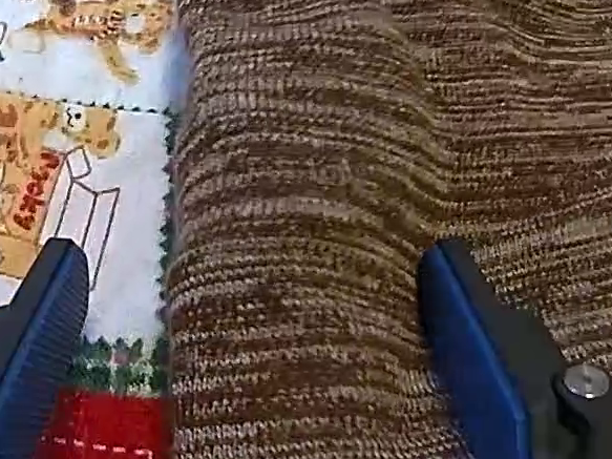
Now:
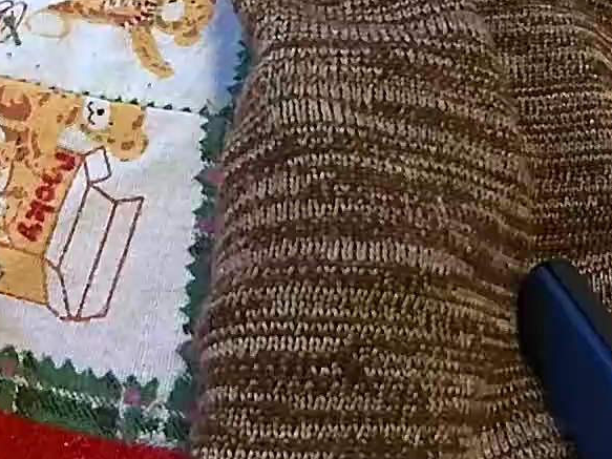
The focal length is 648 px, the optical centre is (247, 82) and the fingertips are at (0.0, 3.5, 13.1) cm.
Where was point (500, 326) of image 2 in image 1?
[406, 279]
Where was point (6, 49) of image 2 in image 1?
out of view
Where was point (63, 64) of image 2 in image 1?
[42, 76]
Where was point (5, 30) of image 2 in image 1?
out of view
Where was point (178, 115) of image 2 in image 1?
[145, 115]
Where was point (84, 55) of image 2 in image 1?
[60, 66]
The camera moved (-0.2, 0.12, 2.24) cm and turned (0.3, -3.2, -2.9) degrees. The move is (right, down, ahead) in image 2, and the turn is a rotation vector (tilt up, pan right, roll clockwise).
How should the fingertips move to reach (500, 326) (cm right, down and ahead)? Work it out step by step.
Same point in image 1: (406, 279)
Lens distortion: too large to triangulate
Depth by eye ~ 9.2 cm
Right of the camera ~ 4.0 cm
Down from the camera ~ 3.9 cm
From the fingertips = (right, down, depth) - fingertips = (4.0, 3.9, 9.2) - (0.0, 3.5, 13.1) = (4.0, 0.4, -3.9) cm
If I closed now, would that point be between the fingertips? maybe
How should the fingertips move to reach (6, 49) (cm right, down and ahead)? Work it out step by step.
Same point in image 1: out of view, so can't triangulate
Depth by eye ~ 14.5 cm
Right of the camera ~ -5.7 cm
Down from the camera ~ -0.8 cm
From the fingertips = (right, down, depth) - fingertips = (-5.7, -0.8, 14.5) - (0.0, 3.5, 13.1) = (-5.7, -4.3, 1.4) cm
If I closed now, would that point be between the fingertips? no
